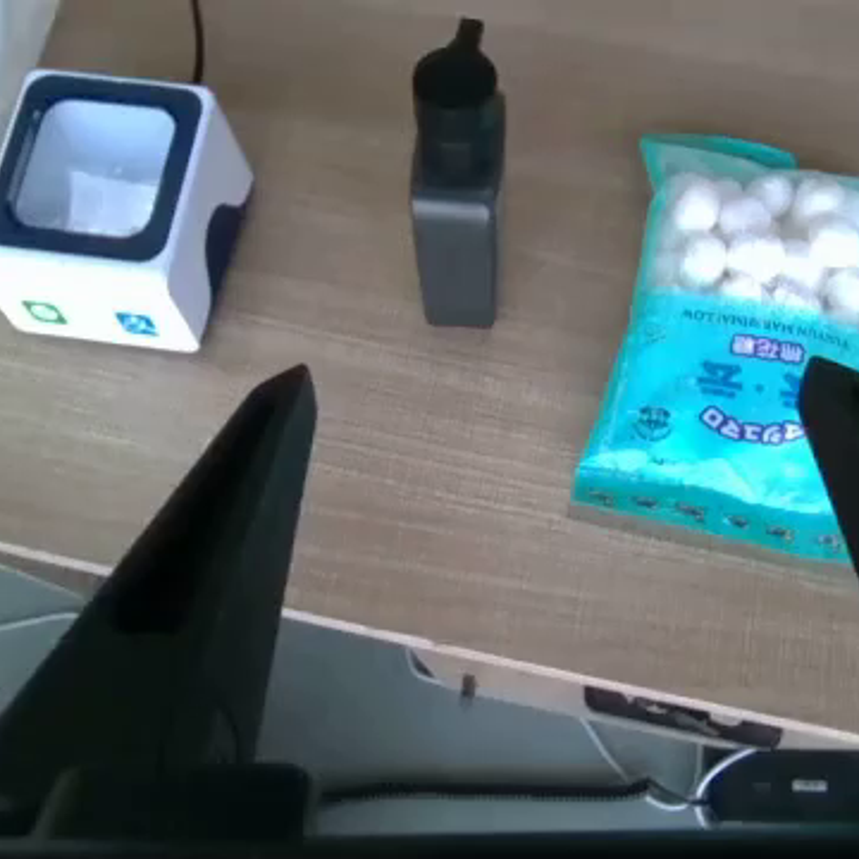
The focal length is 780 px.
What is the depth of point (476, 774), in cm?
106.2
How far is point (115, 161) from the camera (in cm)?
36.5
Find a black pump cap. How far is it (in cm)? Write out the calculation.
Location: (456, 84)
Edge pixels: (417, 103), (498, 96)
Span in pixels = √((498 − 417)² + (103 − 96)²) = 81 px
Physical span ≈ 2.9 cm
Depth = focal length × physical span ÷ span in pixels = 780 × 2.9 ÷ 81 = 27.9 cm
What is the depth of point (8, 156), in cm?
36.1
